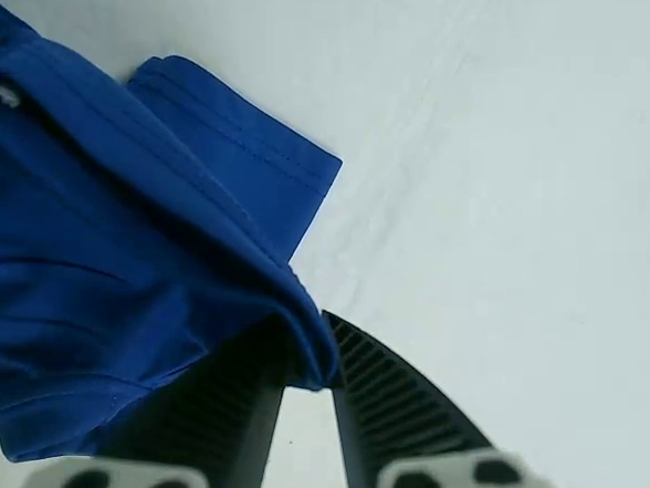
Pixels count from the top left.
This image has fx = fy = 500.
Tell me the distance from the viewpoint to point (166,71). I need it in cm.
around 20.4 cm

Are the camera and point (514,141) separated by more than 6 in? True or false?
true

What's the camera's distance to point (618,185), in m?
around 0.249 m

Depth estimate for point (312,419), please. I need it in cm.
around 24.5 cm

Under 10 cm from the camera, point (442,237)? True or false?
false

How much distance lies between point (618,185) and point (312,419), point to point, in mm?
around 193 mm

